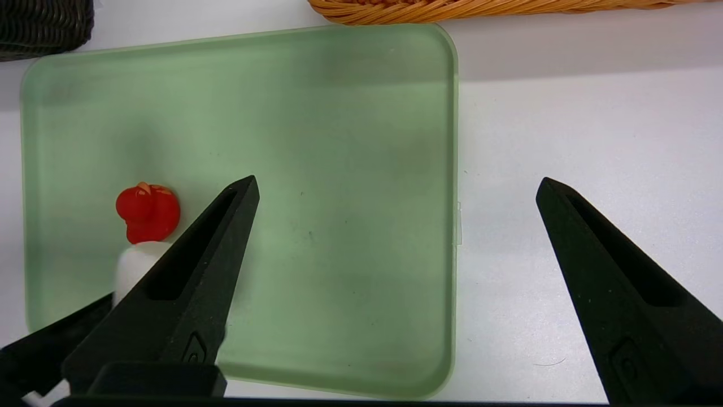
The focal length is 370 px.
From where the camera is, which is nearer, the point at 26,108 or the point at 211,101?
the point at 211,101

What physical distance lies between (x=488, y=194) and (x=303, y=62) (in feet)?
0.57

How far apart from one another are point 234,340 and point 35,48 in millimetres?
291

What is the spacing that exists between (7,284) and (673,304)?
0.49 metres

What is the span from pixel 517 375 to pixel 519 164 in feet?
0.48

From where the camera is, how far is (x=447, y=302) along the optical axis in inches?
10.37

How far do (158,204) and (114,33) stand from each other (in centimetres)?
17.3

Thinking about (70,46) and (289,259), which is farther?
(70,46)

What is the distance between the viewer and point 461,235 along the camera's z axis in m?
0.26

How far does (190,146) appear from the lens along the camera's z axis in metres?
0.31

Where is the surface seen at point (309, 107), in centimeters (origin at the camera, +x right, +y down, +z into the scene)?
(-4.3, -7.9, 28.9)

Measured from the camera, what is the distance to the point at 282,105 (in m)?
0.29

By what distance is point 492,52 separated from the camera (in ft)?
0.86

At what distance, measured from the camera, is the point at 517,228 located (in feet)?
0.84

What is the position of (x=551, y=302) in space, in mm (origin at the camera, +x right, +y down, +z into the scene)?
(128, 64, 250)

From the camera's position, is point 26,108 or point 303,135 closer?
point 303,135

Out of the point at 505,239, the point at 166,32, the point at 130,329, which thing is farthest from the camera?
the point at 166,32

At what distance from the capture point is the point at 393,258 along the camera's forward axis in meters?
0.27

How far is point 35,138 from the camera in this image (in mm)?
344

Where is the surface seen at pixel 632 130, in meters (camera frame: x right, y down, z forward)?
(0.178, -0.052, 0.243)

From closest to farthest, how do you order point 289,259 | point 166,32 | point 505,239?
point 505,239, point 289,259, point 166,32

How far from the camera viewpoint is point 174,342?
0.07 metres
